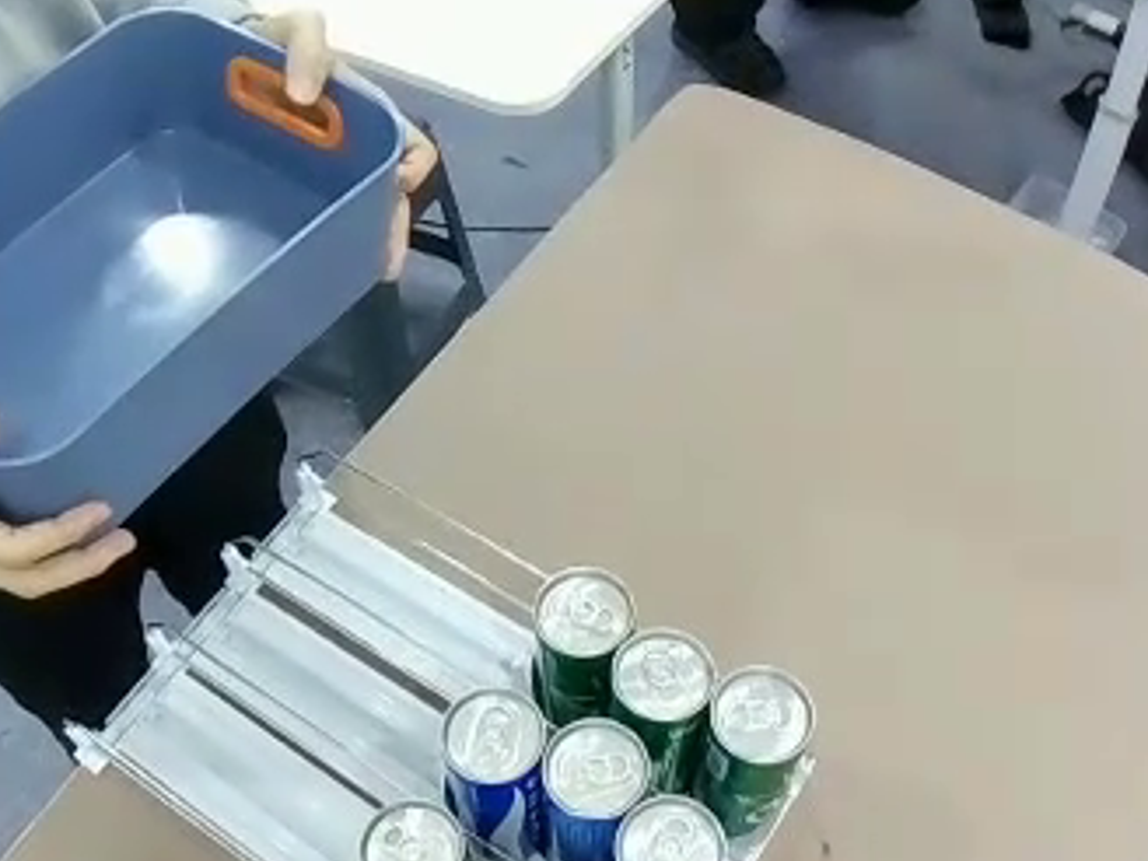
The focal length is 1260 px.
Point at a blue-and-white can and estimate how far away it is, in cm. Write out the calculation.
Pixel: (491, 733)
Opposite edges: (446, 777), (540, 777)
Apparent size = 540 - 446 = 94 px
Physical size ≈ 4.5 cm
Distance from the camera = focal length · physical size / apparent size = 1260 · 4.5 / 94 = 60.3 cm
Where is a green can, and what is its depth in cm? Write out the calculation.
Pixel: (761, 712)
Opposite edges: (707, 745), (800, 763)
Apparent size = √((800 - 707)² + (763 - 745)²) = 95 px
Physical size ≈ 4.6 cm
Distance from the camera = focal length · physical size / apparent size = 1260 · 4.6 / 95 = 61.0 cm
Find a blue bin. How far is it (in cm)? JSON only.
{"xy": [148, 232], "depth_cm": 67.7}
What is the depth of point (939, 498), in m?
0.815
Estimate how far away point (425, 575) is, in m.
0.810
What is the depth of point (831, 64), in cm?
242.2
